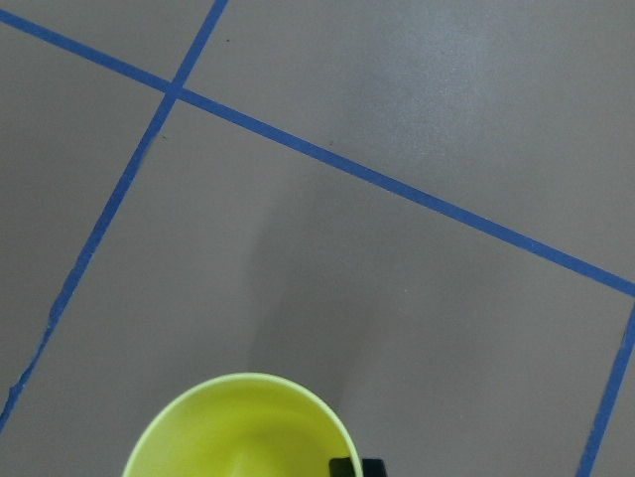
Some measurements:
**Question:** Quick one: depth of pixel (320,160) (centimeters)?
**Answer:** about 36.4cm

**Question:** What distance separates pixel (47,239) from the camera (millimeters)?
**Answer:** about 351mm

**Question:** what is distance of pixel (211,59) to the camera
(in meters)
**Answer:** about 0.373m

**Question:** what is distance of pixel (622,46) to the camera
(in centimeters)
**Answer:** about 38.1cm

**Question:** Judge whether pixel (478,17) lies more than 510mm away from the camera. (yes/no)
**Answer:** no

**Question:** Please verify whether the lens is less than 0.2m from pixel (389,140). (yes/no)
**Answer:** no

